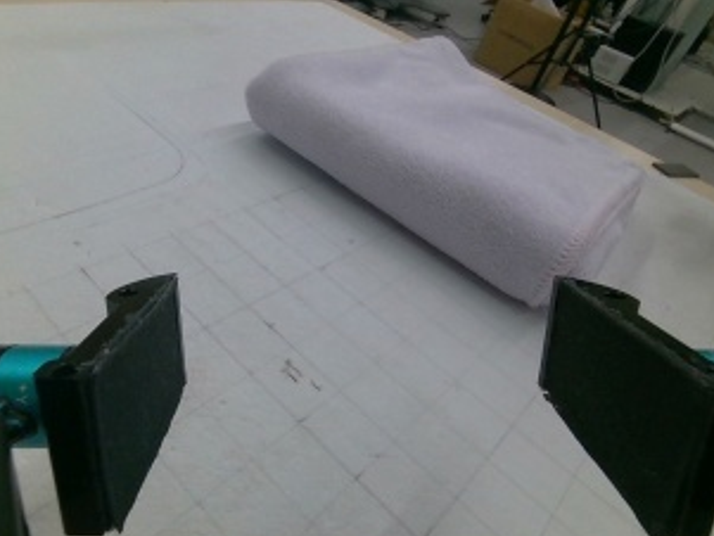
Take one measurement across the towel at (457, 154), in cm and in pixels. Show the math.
Real span ≈ 17.9 cm
Opposite edges: (309, 55), (605, 252)
Span in pixels = √((605 - 309)² + (252 - 55)²) = 356 px
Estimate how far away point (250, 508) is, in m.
0.14
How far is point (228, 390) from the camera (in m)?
0.16
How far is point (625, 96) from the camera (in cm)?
288.2
